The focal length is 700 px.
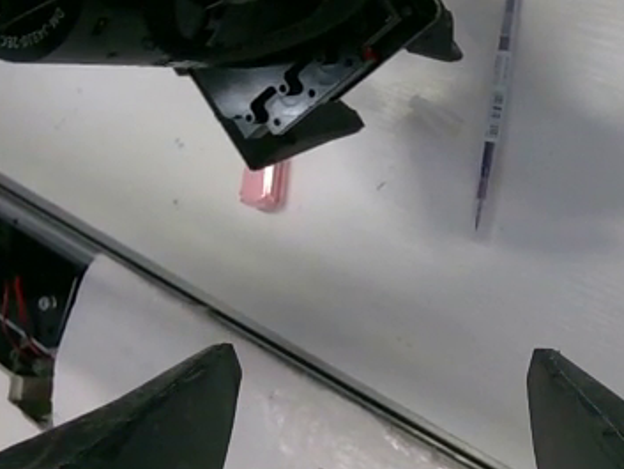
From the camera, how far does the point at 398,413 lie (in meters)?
0.385

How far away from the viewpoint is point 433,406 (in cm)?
37.2

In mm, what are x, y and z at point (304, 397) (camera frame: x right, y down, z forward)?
(-4, 97, 414)

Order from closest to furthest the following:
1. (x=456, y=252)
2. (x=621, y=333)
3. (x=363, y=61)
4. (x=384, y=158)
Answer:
(x=363, y=61)
(x=621, y=333)
(x=456, y=252)
(x=384, y=158)

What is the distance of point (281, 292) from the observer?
43.7cm

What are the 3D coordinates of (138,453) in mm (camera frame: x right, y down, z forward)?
(-24, 31, 99)

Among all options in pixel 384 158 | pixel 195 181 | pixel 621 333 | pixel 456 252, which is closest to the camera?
pixel 621 333

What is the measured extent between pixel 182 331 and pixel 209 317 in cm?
2.3

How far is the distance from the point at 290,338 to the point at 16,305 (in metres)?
0.260

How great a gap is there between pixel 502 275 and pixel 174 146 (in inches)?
10.07

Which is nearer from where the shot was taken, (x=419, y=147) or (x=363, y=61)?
(x=363, y=61)

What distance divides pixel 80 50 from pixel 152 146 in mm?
321

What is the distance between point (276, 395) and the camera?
16.76 inches

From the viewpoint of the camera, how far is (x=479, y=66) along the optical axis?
372 mm

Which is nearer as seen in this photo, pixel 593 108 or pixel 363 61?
pixel 363 61

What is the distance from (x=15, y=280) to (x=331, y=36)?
1.345 feet

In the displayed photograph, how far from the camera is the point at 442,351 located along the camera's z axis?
14.63 inches

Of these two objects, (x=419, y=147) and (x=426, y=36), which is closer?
(x=426, y=36)

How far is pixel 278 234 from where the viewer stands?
0.442 m

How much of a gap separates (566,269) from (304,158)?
0.579 ft

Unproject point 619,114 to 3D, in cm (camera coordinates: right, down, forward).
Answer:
(15.1, -5.9, 32.7)

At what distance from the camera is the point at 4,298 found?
580 mm

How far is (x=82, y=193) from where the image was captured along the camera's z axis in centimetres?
55.3
